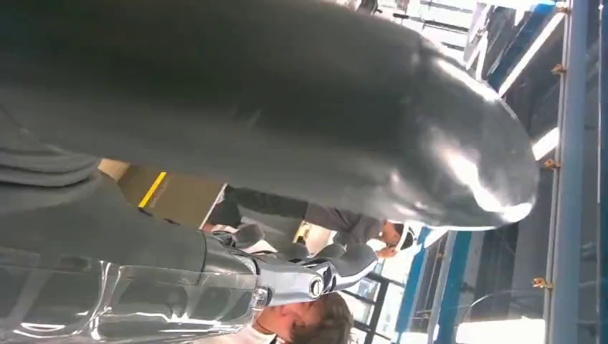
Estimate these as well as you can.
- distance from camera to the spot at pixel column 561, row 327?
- 1.89 meters
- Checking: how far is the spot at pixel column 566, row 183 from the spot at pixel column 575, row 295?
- 0.76 meters
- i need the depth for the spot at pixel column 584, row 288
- 1.94 meters
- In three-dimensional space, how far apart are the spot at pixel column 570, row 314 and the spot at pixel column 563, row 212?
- 0.66 meters
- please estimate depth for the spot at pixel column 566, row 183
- 2.18 meters
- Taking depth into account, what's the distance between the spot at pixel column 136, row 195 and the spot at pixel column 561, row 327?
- 2.48 meters
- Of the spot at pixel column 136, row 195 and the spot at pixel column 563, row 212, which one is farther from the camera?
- the spot at pixel column 563, row 212
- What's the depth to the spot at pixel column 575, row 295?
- 1.94 meters
